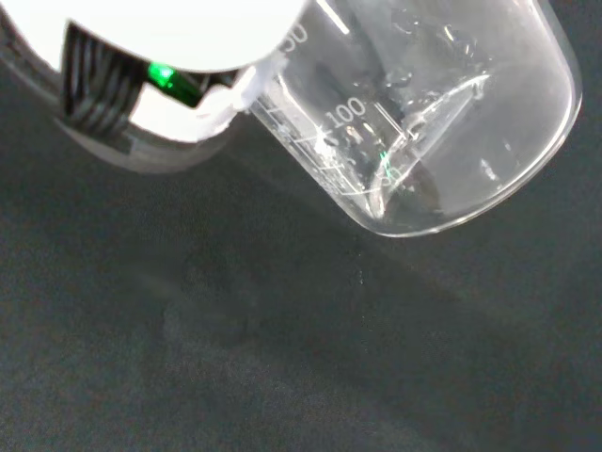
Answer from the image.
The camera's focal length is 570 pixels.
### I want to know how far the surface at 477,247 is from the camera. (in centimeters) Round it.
29 centimeters

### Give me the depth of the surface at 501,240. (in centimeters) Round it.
29 centimeters

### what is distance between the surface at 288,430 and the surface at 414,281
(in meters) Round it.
0.09 meters

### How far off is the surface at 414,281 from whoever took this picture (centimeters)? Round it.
28 centimeters

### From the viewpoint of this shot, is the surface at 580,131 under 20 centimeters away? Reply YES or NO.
NO

